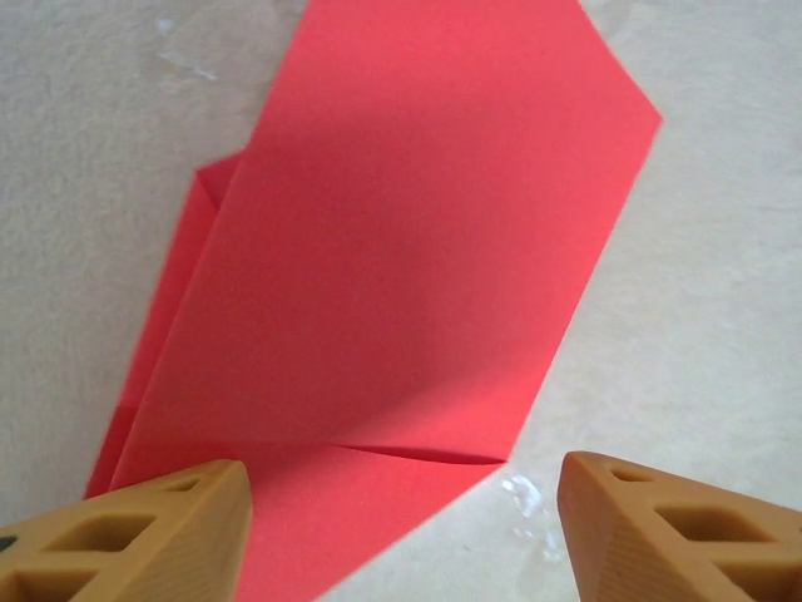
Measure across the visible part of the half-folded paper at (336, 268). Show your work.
Real span ≈ 9.9 cm
Endpoints: (187, 200), (549, 365)
Span in the image = sqrt((549 - 187)^2 + (365 - 200)^2) = 398 px
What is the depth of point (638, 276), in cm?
14.5
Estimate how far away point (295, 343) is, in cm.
9.9
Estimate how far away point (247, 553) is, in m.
0.103
